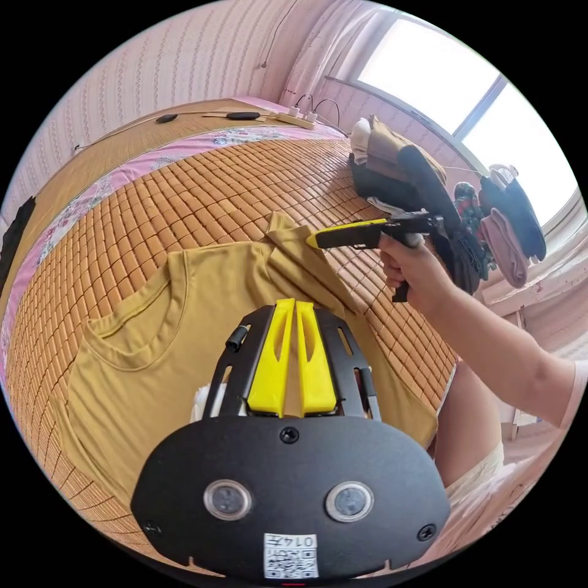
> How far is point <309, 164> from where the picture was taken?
It's about 446 millimetres away.
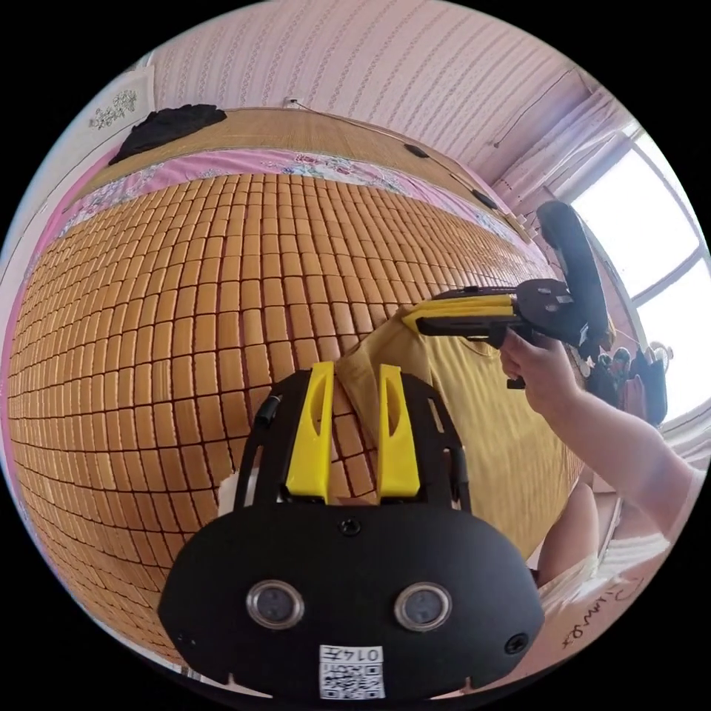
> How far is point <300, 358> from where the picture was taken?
It's about 204 millimetres away.
